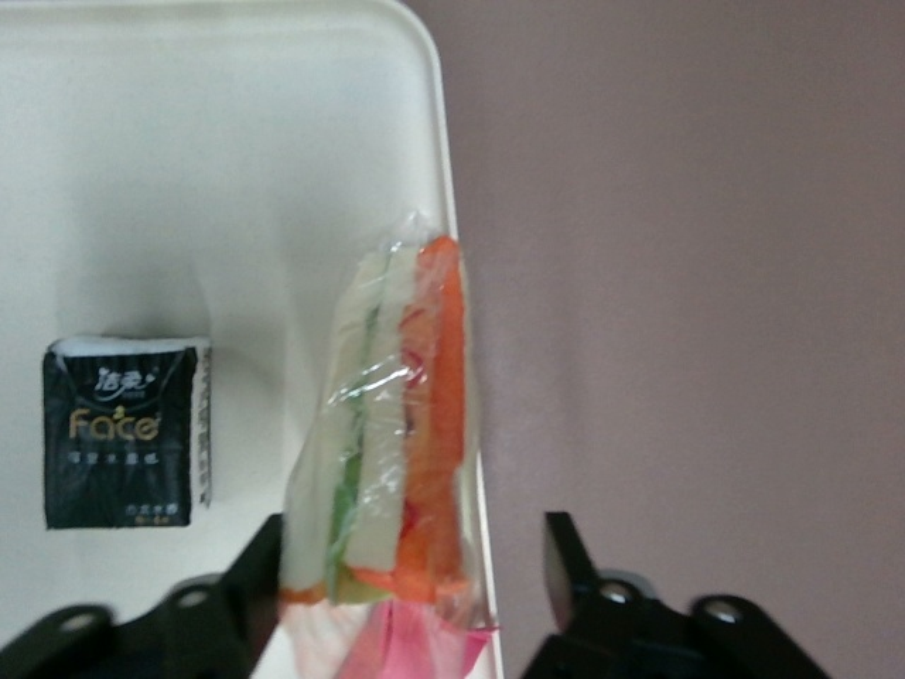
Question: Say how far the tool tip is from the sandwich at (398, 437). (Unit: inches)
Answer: 1.2 in

